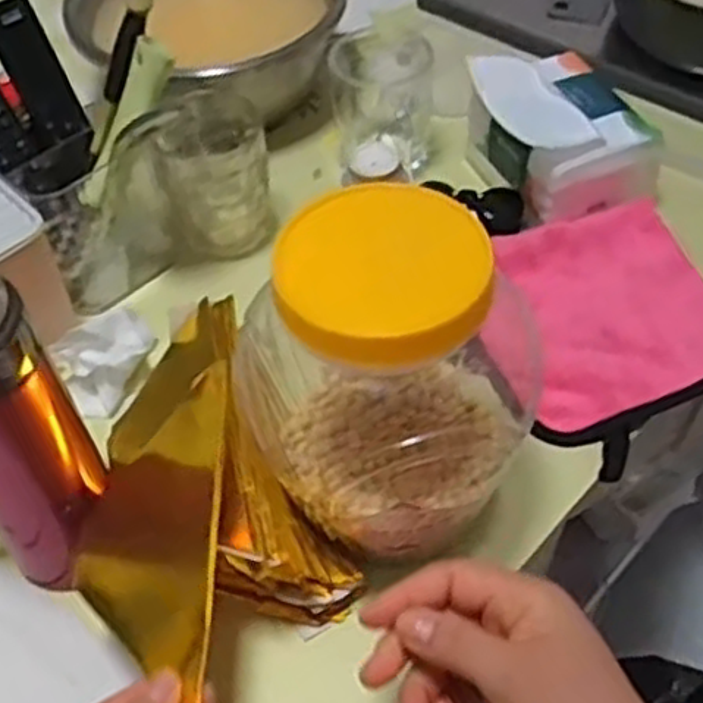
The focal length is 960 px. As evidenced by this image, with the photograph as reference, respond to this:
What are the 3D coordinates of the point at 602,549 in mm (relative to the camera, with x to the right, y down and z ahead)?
(251, 198, 939)

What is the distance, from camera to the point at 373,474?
0.502 m

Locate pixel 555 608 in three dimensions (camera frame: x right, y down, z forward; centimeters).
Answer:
(8.5, 10.7, 39.1)

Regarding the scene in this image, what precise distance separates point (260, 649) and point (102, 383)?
210 millimetres

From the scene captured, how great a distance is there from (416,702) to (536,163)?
37.9 centimetres

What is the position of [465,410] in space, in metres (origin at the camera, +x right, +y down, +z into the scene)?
(0.066, 0.034, 0.550)

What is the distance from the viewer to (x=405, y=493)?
19.35 inches

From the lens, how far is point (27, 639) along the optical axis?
0.496 metres

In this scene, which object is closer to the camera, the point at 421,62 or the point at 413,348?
the point at 413,348

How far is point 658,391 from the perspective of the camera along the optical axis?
1.880 ft

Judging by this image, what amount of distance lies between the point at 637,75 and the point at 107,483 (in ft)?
1.850

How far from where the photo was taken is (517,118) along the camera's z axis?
0.652 m

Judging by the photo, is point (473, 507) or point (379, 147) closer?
point (473, 507)

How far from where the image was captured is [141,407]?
55.1 cm

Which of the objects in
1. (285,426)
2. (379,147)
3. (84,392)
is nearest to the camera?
(285,426)

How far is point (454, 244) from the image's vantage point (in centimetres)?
42.2

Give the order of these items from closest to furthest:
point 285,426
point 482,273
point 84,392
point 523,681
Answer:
1. point 523,681
2. point 482,273
3. point 285,426
4. point 84,392

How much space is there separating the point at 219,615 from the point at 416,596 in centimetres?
14.2

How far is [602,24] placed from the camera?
84.2 cm

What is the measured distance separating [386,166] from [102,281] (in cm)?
21.2

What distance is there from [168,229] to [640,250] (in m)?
0.329

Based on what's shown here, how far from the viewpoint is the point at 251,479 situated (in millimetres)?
496

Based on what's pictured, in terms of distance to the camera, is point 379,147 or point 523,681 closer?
point 523,681
